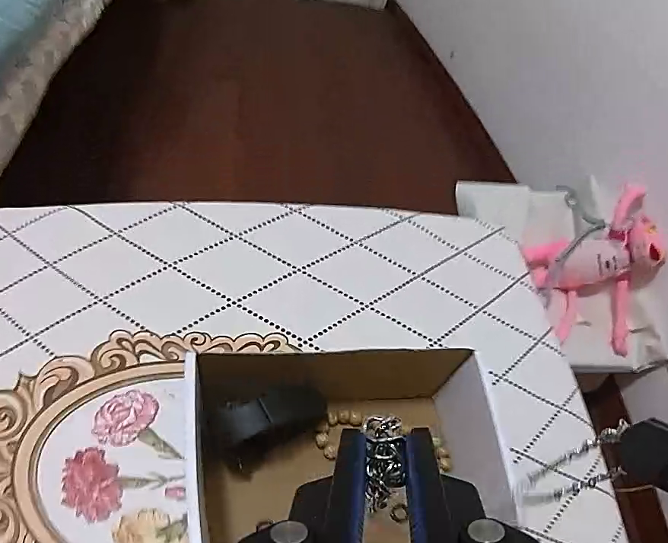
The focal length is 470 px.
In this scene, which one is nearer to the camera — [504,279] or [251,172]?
[504,279]

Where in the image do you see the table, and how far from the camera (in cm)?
(241, 274), 36.8 cm

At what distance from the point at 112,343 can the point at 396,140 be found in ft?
3.790

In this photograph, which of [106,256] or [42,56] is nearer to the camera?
[106,256]

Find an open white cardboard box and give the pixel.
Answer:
(496, 434)

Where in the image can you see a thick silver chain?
[383, 468]

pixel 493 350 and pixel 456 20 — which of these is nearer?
pixel 493 350

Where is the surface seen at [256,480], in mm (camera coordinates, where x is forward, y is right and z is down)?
(270, -51, 129)

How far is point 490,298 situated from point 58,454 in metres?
0.374

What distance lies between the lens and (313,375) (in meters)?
0.278

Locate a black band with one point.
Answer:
[268, 415]

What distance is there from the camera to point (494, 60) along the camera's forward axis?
126.9cm

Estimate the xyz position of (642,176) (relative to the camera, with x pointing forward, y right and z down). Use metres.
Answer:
(0.772, 0.606, -0.207)

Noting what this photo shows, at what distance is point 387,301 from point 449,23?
152.5 centimetres

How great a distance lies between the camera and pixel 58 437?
25.6 cm

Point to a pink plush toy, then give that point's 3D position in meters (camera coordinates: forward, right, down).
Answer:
[602, 266], at (0.758, 0.491, -0.018)

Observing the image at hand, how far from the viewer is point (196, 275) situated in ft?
1.175

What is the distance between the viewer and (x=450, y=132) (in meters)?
1.429

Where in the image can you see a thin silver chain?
(576,468)

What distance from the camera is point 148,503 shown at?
0.246 m

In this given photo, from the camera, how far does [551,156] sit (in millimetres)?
1046

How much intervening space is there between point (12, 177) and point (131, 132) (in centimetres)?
33.4

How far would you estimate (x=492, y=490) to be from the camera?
0.245 m
